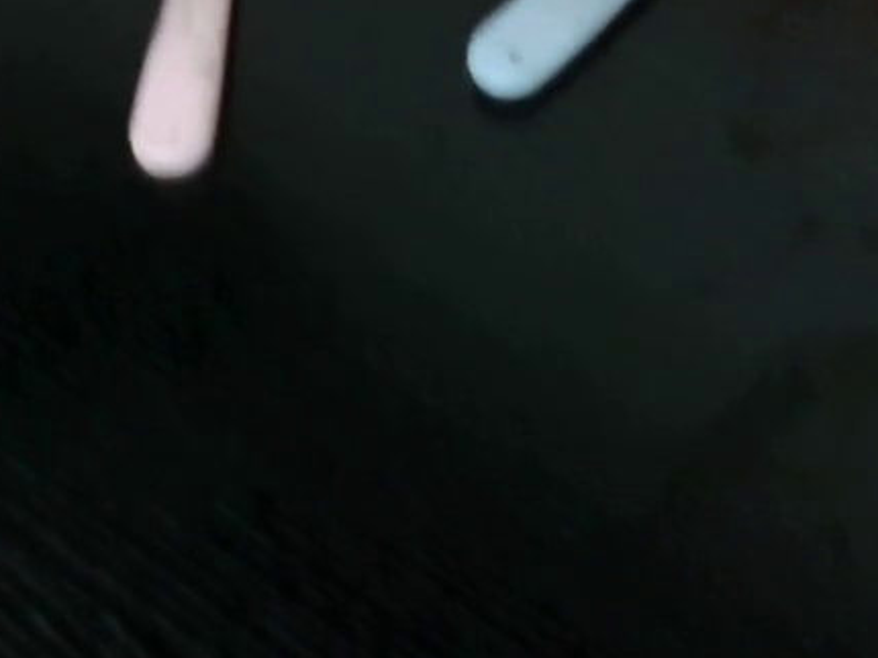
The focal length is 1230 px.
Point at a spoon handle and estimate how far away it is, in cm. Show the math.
Location: (178, 88)
Edges: (147, 54), (226, 66)
Size in pixels = √((226 − 147)² + (66 − 54)²) = 80 px
Real size ≈ 2.2 cm
Depth = focal length × real size ÷ size in pixels = 1230 × 2.2 ÷ 80 = 33.8 cm
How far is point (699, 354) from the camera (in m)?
0.290
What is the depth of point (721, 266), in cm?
29.6
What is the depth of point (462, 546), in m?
0.283
